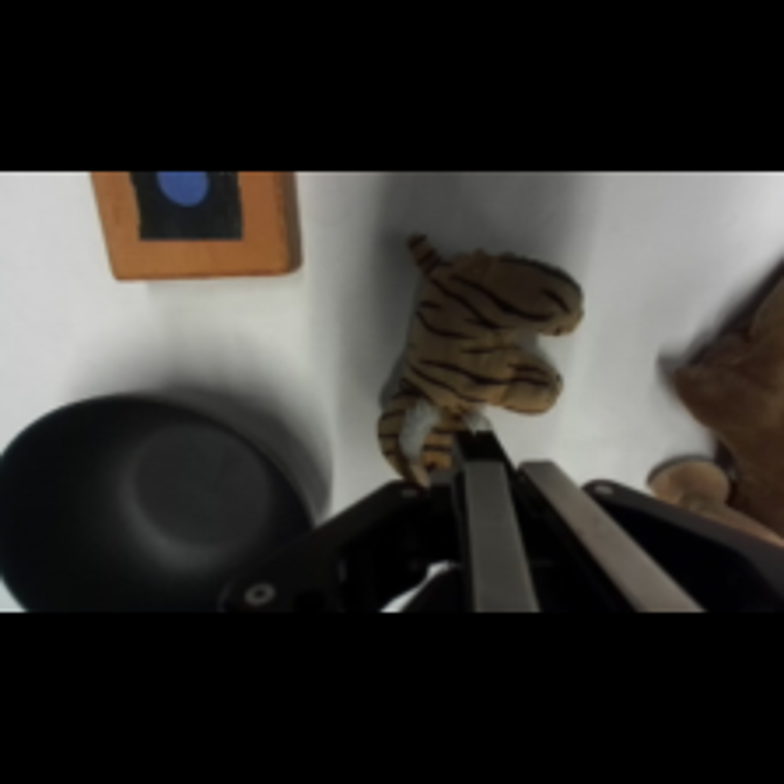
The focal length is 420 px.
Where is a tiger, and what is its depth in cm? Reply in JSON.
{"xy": [477, 351], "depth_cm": 21.2}
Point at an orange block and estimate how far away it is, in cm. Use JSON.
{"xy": [197, 222], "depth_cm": 20.6}
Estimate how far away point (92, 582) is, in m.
0.27
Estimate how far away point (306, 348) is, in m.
0.26
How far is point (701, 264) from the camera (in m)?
0.25
